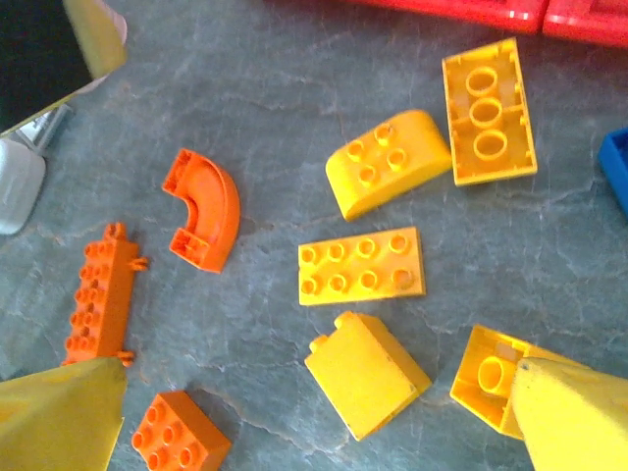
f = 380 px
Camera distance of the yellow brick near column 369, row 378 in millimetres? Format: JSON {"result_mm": 151}
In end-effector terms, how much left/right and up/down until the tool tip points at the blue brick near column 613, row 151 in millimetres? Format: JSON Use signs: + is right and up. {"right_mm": 108, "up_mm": 38}
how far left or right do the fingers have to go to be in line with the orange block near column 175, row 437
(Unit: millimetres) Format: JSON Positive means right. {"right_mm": -75}
